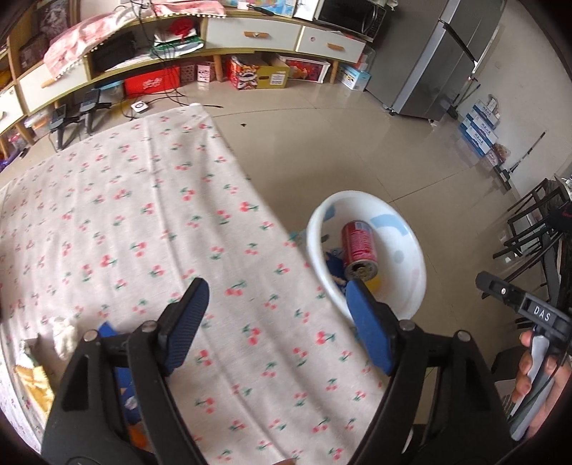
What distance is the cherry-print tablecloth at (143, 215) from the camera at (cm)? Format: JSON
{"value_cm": 19.2}
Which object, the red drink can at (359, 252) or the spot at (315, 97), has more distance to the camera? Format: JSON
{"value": "spot at (315, 97)"}
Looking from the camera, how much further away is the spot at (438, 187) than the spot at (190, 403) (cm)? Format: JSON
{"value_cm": 79.9}
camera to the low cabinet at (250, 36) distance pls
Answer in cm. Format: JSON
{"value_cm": 73.6}
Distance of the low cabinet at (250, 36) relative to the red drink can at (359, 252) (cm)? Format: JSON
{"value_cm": 104.7}
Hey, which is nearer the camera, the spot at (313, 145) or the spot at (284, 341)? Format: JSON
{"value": "spot at (284, 341)"}
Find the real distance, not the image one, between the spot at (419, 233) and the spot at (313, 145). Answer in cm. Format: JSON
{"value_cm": 53.5}
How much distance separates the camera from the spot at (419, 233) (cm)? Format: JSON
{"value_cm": 71.4}
